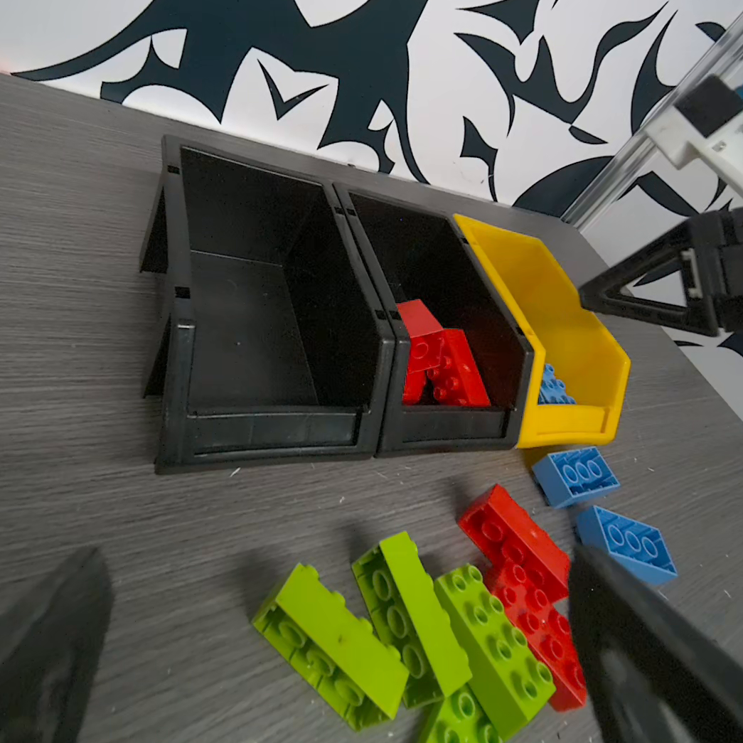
Nudging the blue studded rectangular plastic brick at [574, 476] sideways with fingers on its right side in the camera's view: toward the gripper or away from the gripper? -> Toward the gripper.
If only the left half of the picture were kept, would the bright yellow plastic bin at [569, 336] be cropped out? -> Yes.
With the gripper at the image centre, which of its sides is more likely to bump the bright yellow plastic bin at [569, 336], left or right? -> Right.
